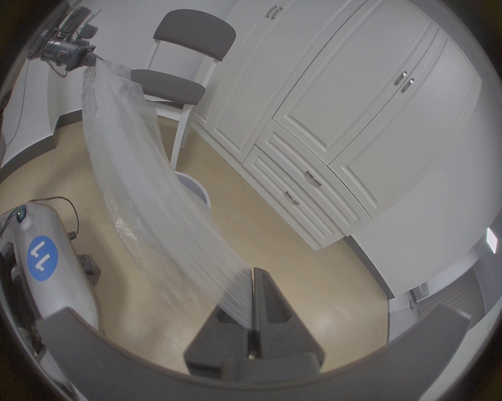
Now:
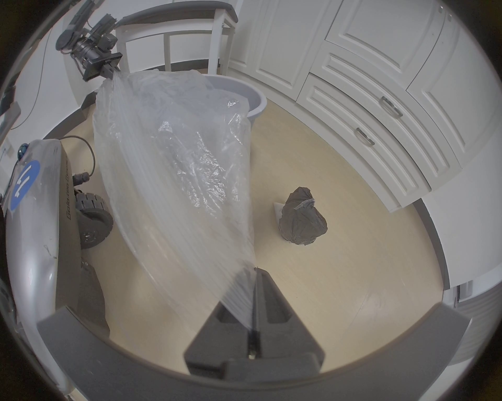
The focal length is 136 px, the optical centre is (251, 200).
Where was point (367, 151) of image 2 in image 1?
[293, 208]
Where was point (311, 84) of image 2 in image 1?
[255, 154]
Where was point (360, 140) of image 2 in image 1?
[288, 200]
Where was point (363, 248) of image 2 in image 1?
[286, 283]
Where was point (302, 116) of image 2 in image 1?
[246, 176]
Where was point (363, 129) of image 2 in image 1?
[290, 192]
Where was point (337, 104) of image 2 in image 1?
[272, 172]
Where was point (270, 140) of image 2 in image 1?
[217, 202]
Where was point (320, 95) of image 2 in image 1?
[261, 163]
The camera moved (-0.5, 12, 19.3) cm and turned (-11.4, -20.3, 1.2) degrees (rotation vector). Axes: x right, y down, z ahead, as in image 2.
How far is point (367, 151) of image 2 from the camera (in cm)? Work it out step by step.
Match in image 1: (293, 208)
Lens distortion: too large to triangulate
Depth by eye ≈ 49.4 cm
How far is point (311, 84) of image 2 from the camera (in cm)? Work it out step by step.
Match in image 1: (255, 154)
Lens distortion: too large to triangulate
Depth by eye ≈ 51.0 cm
